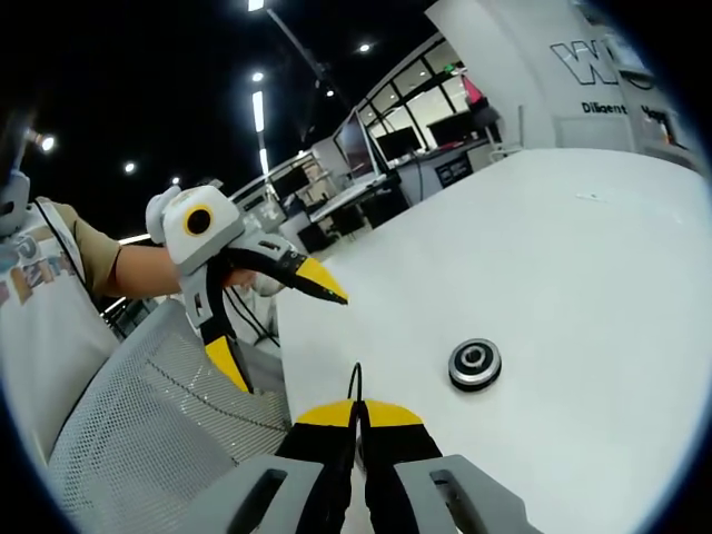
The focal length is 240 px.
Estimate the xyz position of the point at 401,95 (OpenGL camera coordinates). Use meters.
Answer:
(0.656, 2.896, -2.735)

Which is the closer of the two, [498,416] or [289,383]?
[498,416]

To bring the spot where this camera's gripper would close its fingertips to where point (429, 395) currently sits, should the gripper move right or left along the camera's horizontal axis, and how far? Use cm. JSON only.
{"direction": "right", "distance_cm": 5.4}

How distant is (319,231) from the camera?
3.15m

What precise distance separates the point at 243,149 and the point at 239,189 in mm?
1154

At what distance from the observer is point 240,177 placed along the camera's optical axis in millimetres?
3873

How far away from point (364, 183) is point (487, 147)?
1.63 m

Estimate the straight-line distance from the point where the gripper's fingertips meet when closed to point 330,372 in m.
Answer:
0.13

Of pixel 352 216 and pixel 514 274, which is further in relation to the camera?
pixel 352 216

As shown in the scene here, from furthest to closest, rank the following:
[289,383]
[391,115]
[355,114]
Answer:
[391,115] > [355,114] > [289,383]

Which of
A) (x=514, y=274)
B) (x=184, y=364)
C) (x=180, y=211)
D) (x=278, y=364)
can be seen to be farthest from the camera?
(x=278, y=364)

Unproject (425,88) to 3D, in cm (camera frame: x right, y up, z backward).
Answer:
(93.2, 270.8, -234.5)

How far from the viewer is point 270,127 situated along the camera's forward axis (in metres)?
2.94

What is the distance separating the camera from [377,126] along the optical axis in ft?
11.60

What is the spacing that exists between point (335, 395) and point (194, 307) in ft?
0.52

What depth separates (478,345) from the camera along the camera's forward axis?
0.539ft

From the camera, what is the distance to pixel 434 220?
48.1 cm

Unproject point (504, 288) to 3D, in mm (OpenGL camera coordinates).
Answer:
(160, -6, -223)

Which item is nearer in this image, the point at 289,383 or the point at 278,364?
the point at 289,383

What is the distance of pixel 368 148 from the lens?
58.9cm

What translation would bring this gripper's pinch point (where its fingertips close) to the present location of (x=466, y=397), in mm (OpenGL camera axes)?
(79, -26, -26)

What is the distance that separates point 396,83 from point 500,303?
391.2cm

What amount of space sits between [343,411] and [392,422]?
0.83 inches

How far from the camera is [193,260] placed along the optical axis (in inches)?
6.86

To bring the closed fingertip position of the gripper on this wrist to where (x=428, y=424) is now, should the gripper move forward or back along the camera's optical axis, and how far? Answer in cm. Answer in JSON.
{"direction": "forward", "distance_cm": 2.3}

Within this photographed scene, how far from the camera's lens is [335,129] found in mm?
3928

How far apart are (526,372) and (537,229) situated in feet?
0.80
